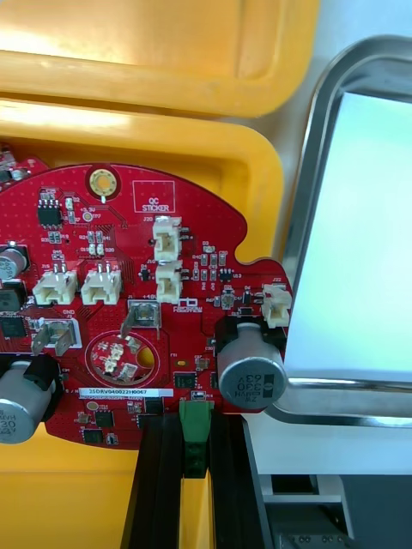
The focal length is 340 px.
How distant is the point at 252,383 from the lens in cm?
8.3

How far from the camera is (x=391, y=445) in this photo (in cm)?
31.6

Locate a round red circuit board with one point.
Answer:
[147, 291]

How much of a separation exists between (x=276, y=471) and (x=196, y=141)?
309mm

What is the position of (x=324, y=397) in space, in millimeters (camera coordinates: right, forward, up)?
(101, 268, -105)

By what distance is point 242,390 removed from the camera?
8.5 cm

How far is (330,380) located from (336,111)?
0.207 meters

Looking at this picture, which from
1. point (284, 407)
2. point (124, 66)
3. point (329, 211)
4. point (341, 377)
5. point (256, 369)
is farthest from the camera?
point (341, 377)

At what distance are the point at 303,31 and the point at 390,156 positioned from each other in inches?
4.81

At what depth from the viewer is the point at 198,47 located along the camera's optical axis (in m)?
0.195

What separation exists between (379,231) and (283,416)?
155 millimetres

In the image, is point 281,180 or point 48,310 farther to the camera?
point 281,180

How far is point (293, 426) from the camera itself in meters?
0.297

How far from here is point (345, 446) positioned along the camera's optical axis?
1.022ft

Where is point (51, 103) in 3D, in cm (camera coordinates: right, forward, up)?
(-6.3, 14.4, 7.0)

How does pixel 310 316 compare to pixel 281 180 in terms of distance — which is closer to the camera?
pixel 281 180

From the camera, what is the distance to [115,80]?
0.140 metres

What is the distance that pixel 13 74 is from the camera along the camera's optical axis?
13.7 cm
